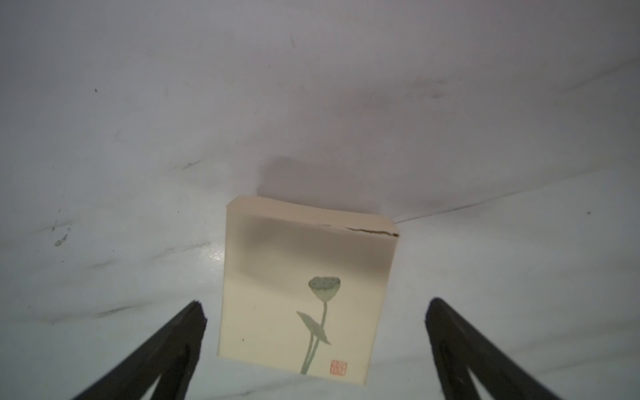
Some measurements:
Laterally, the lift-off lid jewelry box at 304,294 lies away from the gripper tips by 0.5 centimeters to the left.
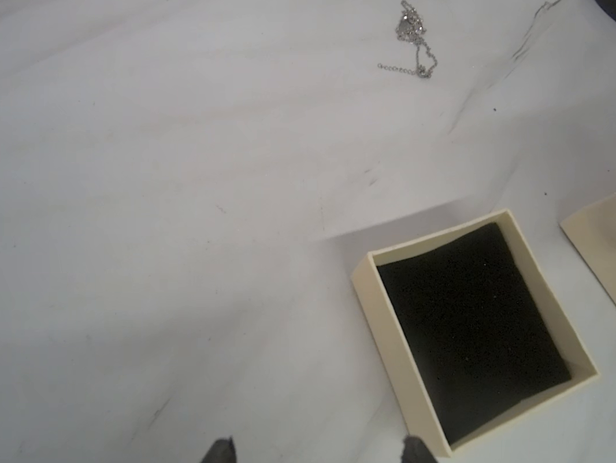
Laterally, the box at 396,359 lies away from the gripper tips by 3.5 centimeters to the right.
